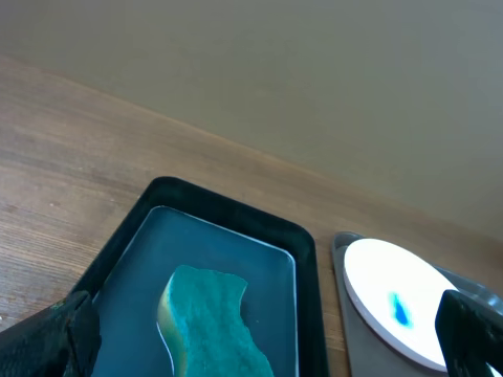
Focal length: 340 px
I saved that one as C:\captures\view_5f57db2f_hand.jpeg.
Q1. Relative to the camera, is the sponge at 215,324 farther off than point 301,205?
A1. no

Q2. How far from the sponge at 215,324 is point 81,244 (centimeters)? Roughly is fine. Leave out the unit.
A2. 15

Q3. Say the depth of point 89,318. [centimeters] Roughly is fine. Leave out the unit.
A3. 9

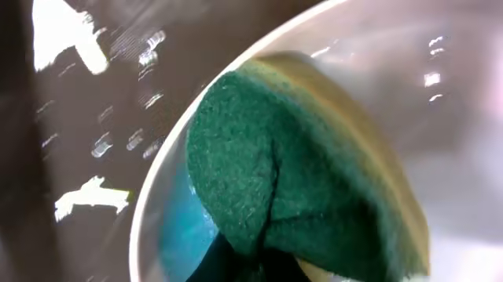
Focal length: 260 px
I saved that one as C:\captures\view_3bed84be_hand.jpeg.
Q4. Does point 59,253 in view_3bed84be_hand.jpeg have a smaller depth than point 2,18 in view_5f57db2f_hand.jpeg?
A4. yes

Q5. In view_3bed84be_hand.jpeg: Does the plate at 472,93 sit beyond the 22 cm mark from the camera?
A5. no

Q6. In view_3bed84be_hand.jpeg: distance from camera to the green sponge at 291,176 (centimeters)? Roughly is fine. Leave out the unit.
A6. 8

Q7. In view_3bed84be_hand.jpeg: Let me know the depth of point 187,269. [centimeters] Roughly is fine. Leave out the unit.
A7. 11

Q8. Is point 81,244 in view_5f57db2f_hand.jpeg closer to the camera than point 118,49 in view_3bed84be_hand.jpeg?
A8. no

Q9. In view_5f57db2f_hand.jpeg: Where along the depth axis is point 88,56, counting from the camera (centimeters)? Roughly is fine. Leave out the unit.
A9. 54

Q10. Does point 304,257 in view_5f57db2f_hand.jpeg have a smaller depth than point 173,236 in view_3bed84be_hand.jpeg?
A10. no

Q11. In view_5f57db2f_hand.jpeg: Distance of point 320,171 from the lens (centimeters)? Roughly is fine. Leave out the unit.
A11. 65

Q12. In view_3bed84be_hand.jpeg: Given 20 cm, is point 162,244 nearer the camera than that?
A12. yes

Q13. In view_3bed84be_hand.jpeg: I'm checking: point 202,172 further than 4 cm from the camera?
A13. yes

